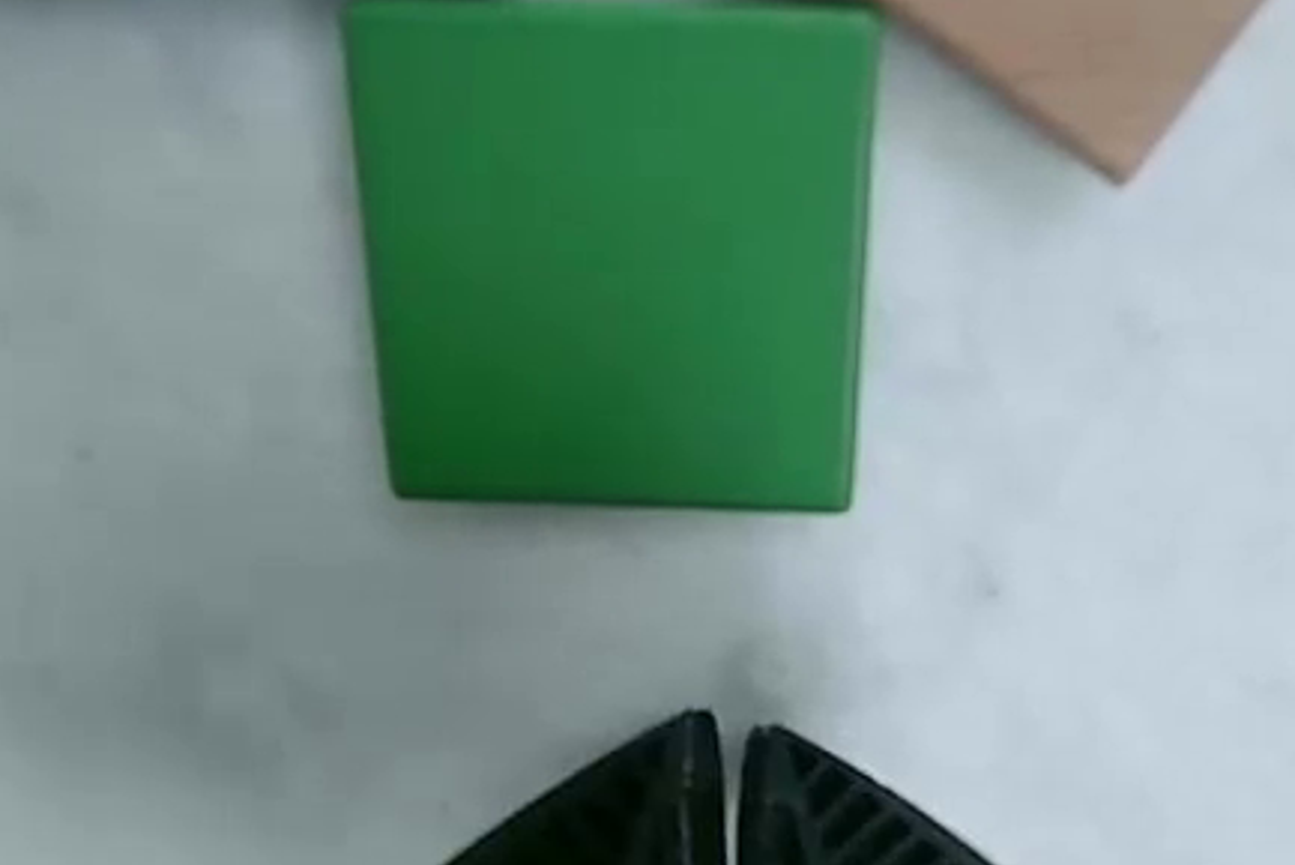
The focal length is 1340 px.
If a detector's box for the tan triangle landed squarely on the green square, is the box displaced to the left or right of where it belongs? Answer: left
To tow the tan triangle toward the nearer side edge of the picture, do you pull it right? Answer: yes
If the items were numbered upward starting from the bottom of the picture, which of the green square or the tan triangle gets the larger number? Answer: the tan triangle
